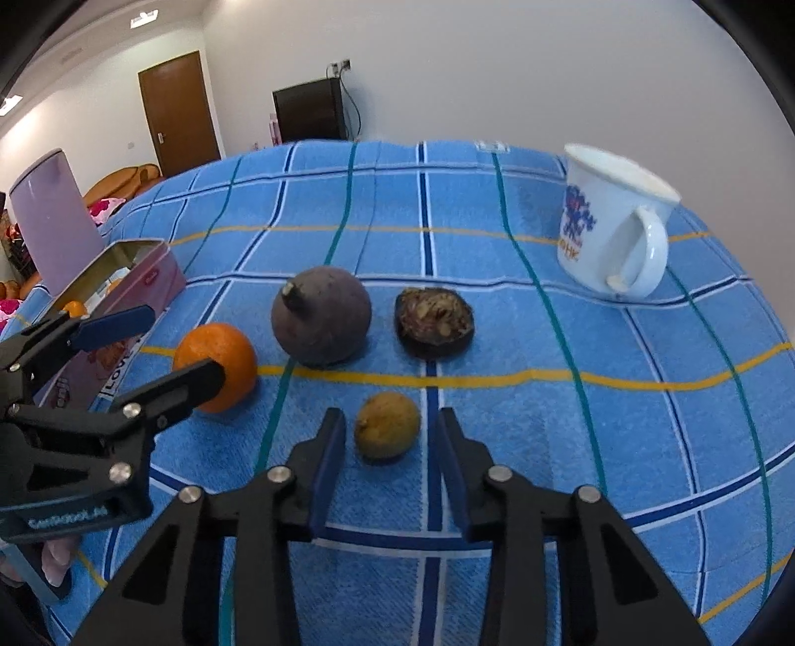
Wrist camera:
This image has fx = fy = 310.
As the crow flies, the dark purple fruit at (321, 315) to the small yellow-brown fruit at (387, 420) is 5.3 centimetres.
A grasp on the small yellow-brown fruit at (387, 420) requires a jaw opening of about 2.6 centimetres.
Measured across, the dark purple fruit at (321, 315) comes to 4.9 centimetres.
